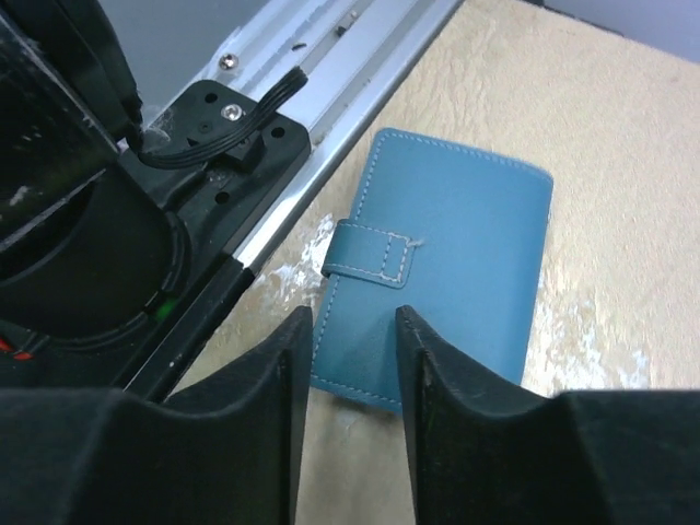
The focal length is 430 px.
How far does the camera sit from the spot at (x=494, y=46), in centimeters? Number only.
22.6
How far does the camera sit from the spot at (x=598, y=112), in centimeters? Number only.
20.7
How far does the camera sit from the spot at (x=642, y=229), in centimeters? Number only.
18.3
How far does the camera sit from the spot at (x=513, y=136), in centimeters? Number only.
20.3
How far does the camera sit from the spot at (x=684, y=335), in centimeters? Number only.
16.5
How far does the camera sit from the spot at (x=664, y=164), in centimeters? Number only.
19.4
